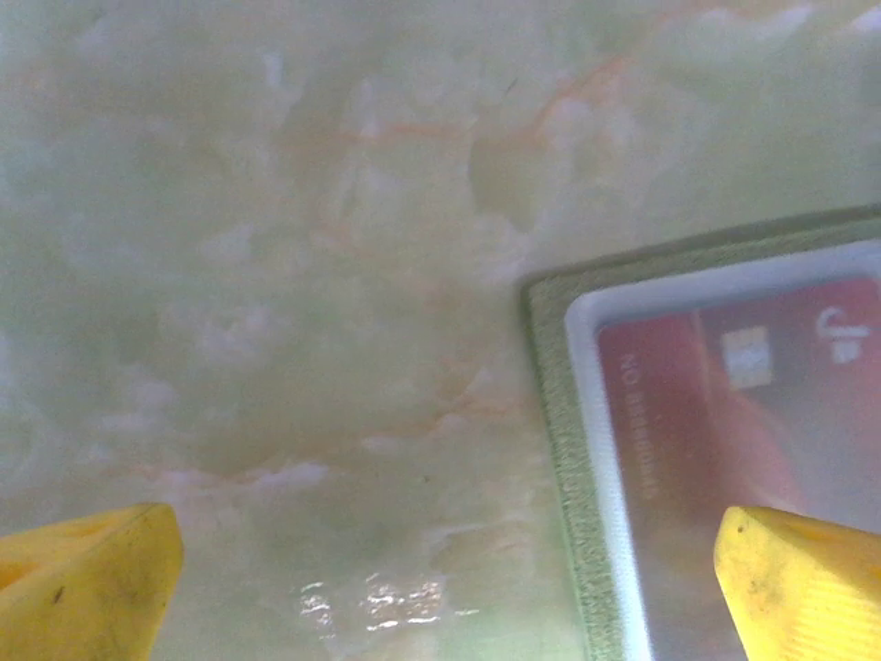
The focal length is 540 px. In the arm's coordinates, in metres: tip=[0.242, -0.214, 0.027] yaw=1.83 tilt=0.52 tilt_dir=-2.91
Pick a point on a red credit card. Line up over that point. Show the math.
Red credit card: pixel (745, 402)
Where the gripper would land: (445, 477)
Gap right in the image ≈ 0.061 m
Gap up in the image ≈ 0.016 m
Image right, in the arm's axes = (cos(yaw), sin(yaw)) = (cos(1.83), sin(1.83)) = (-0.256, 0.967)
Image up, in the arm's axes = (-sin(yaw), cos(yaw)) = (-0.967, -0.256)
Move = gap right × image right + gap up × image up = 0.061 × (-0.256, 0.967) + 0.016 × (-0.967, -0.256) = (-0.031, 0.055) m
Goal = tip + move = (0.242, -0.214) + (-0.031, 0.055) = (0.211, -0.159) m
Distance to move = √((-0.031)² + 0.055²) = 0.063 m
Lined up before moving (within 0.02 m)? 0.063 ≥ 0.02, so no
